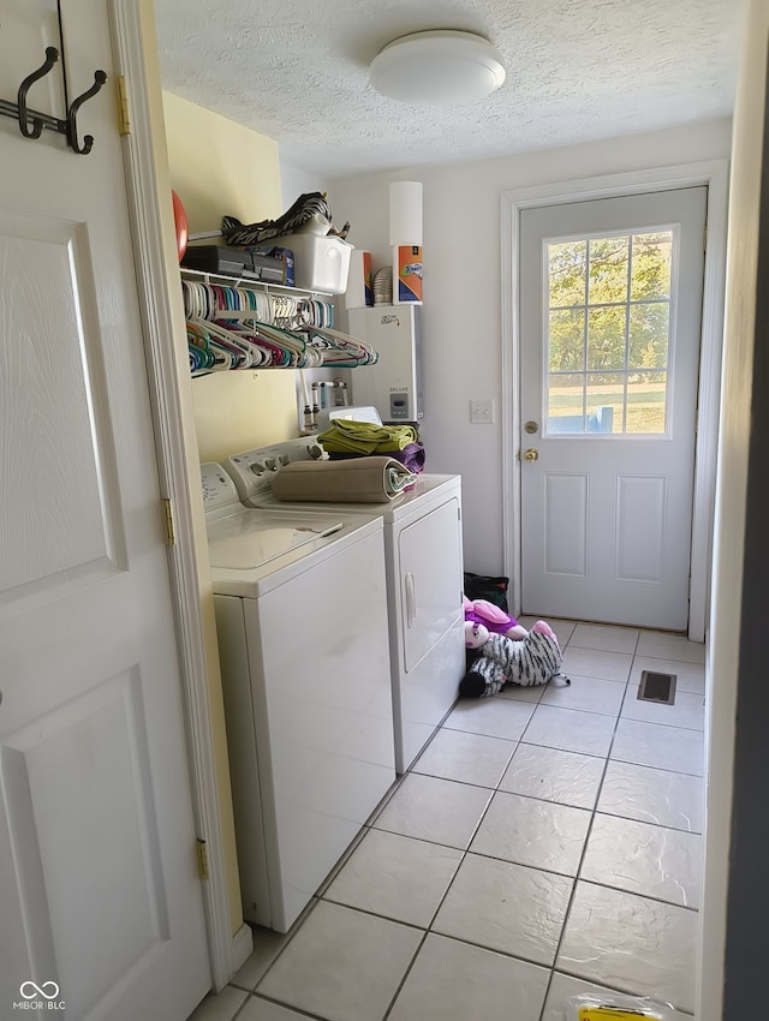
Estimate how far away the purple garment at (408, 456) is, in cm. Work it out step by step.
Endpoints: (390, 456), (425, 456)
Physical span ≈ 13.3 cm
Span in pixels = 425 − 390 = 35 px
Focal length ≈ 690 px
Depth = focal length × physical span ÷ span in pixels = 690 × 13.3 ÷ 35 = 262.2 cm
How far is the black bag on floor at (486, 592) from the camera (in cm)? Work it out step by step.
Endpoints: (464, 592), (508, 592)
Physical span ≈ 22.3 cm
Span in pixels = 508 − 464 = 44 px
Depth = focal length × physical span ÷ span in pixels = 690 × 22.3 ÷ 44 = 349.7 cm
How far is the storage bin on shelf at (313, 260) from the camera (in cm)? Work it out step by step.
Endpoints: (275, 245), (351, 245)
Physical span ≈ 27.1 cm
Span in pixels = 351 − 275 = 76 px
Depth = focal length × physical span ÷ span in pixels = 690 × 27.1 ÷ 76 = 246.0 cm
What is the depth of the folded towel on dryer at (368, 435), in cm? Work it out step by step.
Endpoints: (319, 435), (417, 442)
Physical span ≈ 37.8 cm
Span in pixels = √((417 − 319)² + (442 − 435)²) = 98 px
Depth = focal length × physical span ÷ span in pixels = 690 × 37.8 ÷ 98 = 266.1 cm
